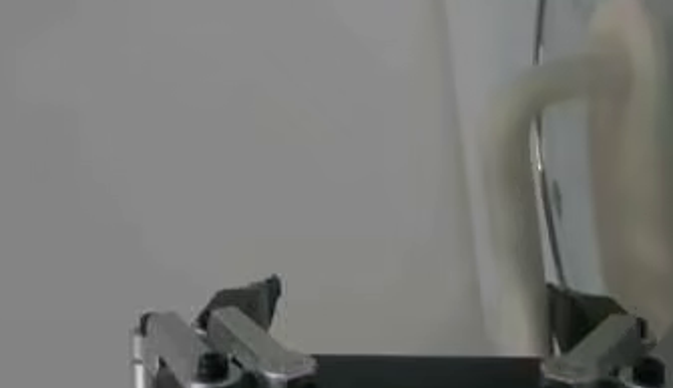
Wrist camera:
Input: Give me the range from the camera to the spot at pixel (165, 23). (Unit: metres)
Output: 0.528 m
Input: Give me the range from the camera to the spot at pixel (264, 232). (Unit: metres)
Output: 0.565 m
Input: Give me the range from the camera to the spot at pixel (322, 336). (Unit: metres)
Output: 0.586 m
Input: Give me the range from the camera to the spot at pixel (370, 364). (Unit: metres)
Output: 0.173 m
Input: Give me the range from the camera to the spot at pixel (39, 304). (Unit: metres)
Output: 0.583 m
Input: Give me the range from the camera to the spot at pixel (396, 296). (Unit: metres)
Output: 0.577 m
